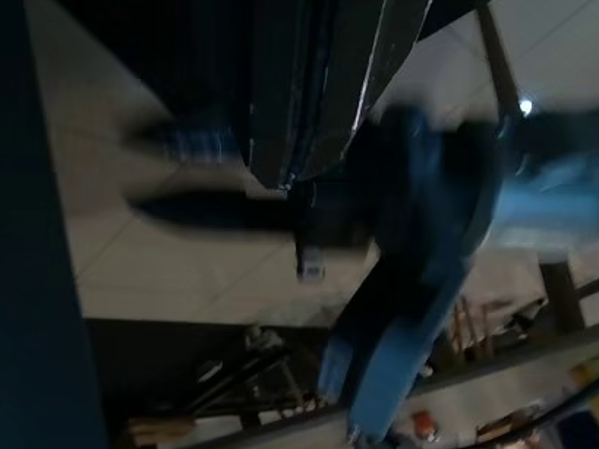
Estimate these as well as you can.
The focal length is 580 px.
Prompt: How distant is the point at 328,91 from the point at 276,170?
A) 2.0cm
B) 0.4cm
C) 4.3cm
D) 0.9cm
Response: A

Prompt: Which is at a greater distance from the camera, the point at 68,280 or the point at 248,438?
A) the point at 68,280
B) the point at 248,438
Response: B

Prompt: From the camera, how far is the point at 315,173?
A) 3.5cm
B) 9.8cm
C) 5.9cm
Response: B

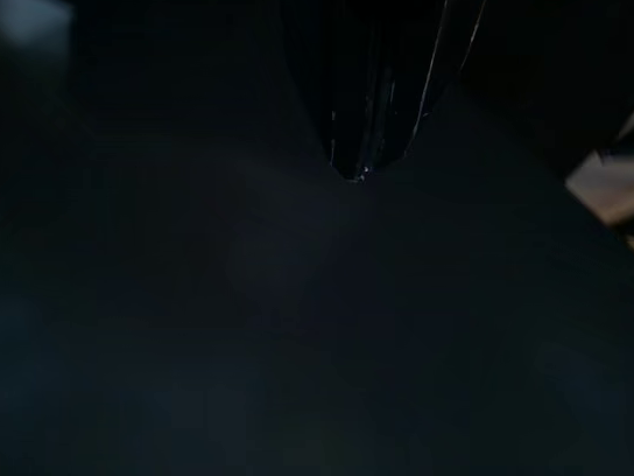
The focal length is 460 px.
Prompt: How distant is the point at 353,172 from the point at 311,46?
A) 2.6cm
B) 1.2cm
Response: A

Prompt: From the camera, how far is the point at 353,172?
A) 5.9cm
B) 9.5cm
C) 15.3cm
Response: B

